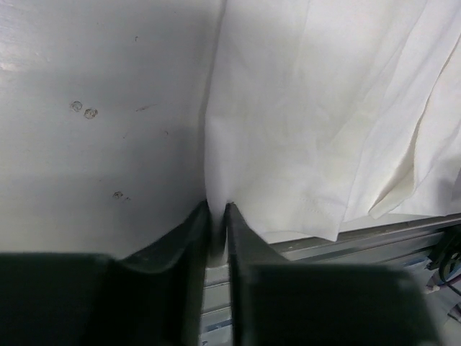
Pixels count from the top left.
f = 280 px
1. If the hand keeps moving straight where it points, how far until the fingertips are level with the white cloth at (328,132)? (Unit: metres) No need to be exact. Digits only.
0.04
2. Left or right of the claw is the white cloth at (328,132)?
right
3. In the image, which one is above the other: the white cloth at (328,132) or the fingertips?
the white cloth at (328,132)
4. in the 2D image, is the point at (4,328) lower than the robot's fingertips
yes
